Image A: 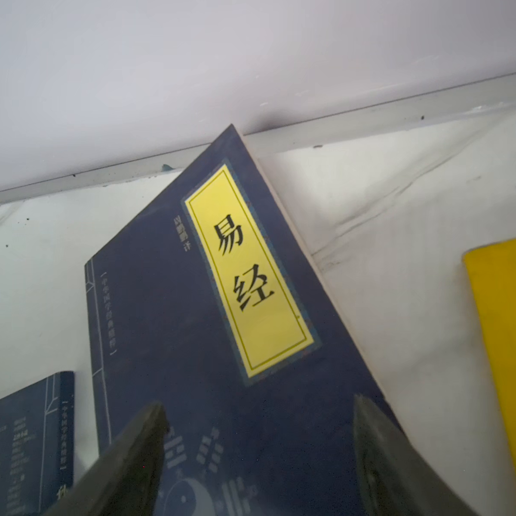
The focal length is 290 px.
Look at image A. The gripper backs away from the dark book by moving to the right.
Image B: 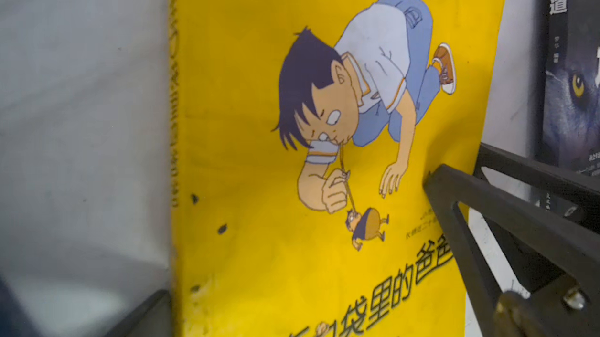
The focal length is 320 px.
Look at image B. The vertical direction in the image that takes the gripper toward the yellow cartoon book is up.
